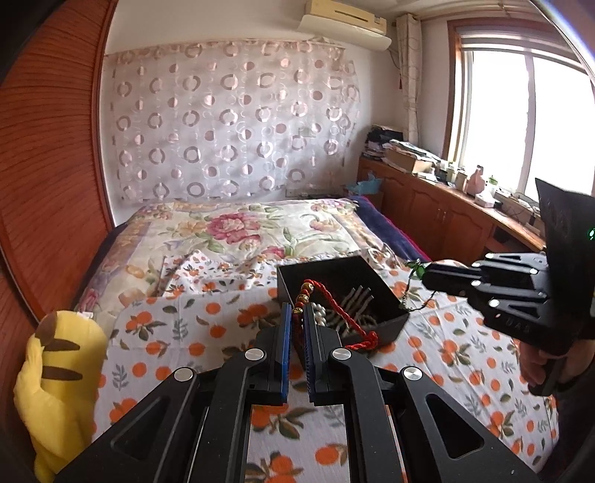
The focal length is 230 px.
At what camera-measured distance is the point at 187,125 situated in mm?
1527

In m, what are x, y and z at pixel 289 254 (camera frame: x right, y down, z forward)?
(-0.029, 0.007, 0.916)

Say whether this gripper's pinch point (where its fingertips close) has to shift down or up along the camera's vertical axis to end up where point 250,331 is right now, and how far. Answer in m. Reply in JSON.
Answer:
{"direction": "down", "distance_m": 0.064}

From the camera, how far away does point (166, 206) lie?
3.817 feet

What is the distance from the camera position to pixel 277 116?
5.647ft

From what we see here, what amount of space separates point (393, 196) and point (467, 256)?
2.754 ft

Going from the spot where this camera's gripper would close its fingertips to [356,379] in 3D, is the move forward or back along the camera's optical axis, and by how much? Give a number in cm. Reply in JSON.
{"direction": "back", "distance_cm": 6.9}

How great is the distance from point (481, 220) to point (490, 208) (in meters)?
0.182

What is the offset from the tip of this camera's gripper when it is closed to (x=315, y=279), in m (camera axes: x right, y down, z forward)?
(0.026, 0.002, 0.188)

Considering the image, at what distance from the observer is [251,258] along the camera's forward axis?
33.16 inches

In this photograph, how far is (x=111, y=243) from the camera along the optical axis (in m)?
0.797

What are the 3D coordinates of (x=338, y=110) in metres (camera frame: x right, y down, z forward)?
(0.380, -1.316, 1.803)

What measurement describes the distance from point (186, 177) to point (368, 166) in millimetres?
1693

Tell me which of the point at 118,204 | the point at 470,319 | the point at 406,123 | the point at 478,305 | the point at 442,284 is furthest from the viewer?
the point at 406,123

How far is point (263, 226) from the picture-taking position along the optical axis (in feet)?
3.627

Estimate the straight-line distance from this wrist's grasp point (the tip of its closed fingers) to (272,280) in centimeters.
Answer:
65.2

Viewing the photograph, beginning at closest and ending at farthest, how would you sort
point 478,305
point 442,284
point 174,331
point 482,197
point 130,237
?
point 478,305
point 442,284
point 174,331
point 130,237
point 482,197

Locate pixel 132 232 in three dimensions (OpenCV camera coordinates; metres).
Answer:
(-0.796, -0.101, 0.893)

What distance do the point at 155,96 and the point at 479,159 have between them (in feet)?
9.047

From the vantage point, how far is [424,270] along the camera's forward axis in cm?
17.5

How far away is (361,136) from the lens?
2019 mm

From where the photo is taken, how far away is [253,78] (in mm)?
1475

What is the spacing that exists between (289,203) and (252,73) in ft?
4.071

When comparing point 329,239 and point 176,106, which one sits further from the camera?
point 176,106

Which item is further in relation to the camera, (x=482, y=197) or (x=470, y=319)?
(x=482, y=197)

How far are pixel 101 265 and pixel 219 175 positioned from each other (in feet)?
4.668

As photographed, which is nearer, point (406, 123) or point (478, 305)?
point (478, 305)
